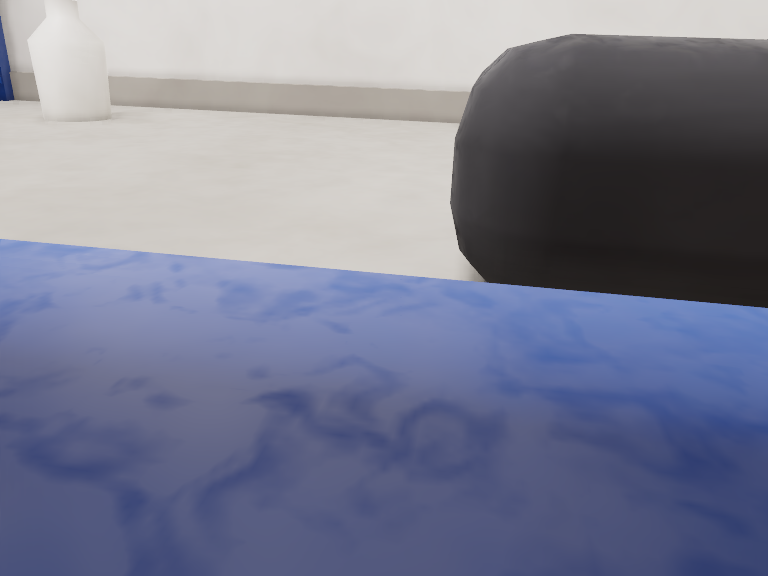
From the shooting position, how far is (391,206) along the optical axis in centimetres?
122.0

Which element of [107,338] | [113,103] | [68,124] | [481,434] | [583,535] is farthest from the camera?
[113,103]

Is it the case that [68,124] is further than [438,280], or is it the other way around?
[68,124]

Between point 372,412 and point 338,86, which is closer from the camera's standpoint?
point 372,412

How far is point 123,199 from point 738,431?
122.7cm

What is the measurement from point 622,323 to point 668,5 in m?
2.613

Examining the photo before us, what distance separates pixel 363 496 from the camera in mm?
138

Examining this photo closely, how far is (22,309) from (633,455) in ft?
0.704

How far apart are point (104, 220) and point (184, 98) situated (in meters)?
1.921

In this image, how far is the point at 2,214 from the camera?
3.534ft

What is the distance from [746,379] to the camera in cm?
19.4

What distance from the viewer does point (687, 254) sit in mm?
616

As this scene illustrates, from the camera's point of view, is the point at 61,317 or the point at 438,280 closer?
the point at 61,317

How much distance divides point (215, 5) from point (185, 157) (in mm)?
1349

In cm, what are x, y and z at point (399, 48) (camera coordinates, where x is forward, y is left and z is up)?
(258.6, -6.7, 102.8)

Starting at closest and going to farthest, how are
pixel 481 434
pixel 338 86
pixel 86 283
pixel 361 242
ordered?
pixel 481 434, pixel 86 283, pixel 361 242, pixel 338 86

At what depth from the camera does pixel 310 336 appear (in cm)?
21.2

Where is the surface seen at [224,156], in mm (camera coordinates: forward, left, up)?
(1686, 446, 368)

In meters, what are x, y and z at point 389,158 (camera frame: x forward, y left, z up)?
(1.741, -0.016, 0.374)

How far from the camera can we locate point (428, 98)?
2592 mm

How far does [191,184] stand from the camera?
134.8 centimetres

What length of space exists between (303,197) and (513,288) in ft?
3.439

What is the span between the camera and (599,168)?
599 millimetres
